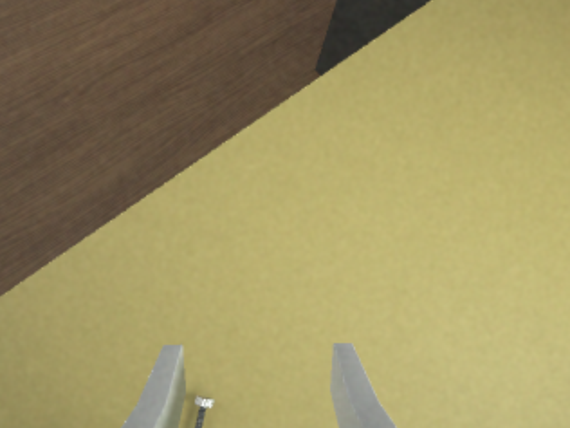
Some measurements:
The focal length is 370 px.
The bolt near (202, 407) appears at a camera distance of 39.2 cm.
The surface at (455, 53) appears at a camera distance of 61.4 cm.
The surface at (302, 336) appears at a camera distance of 44.0 cm.
